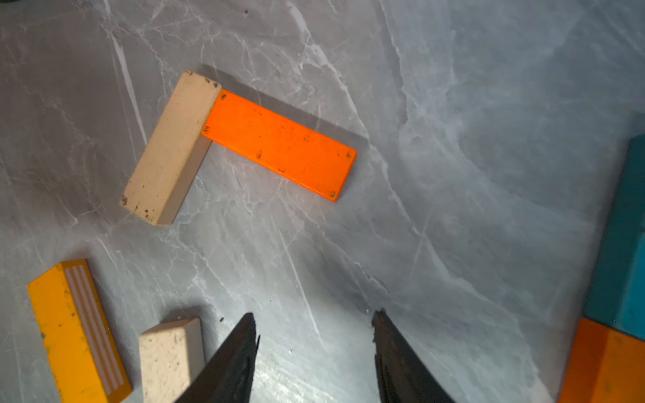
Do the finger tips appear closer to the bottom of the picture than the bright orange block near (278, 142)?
yes
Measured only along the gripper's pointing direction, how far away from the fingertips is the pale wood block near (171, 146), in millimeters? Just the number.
71
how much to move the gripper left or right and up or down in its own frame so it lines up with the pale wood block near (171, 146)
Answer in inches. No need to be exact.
left 3, then up 2
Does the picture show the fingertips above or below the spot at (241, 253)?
below
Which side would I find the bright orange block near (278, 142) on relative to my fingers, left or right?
left
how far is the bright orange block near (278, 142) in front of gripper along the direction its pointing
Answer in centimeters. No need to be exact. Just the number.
6
